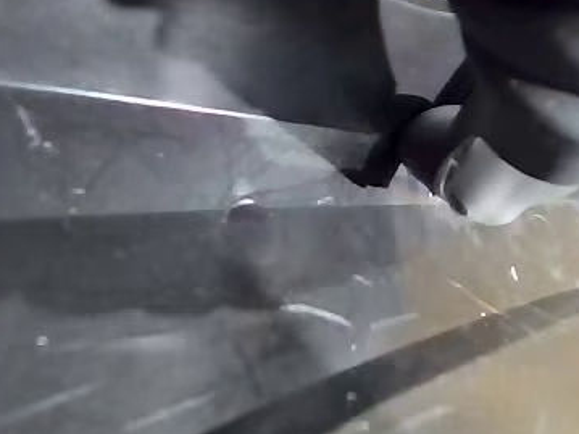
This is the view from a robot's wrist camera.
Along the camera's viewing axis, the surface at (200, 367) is 0.075 metres out.
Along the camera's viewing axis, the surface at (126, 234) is 0.087 metres out.
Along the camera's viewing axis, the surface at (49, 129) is 0.090 metres out.
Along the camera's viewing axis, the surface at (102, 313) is 0.074 metres out.
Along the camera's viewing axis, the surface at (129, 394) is 0.068 metres out.
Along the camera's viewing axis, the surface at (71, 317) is 0.072 metres out.
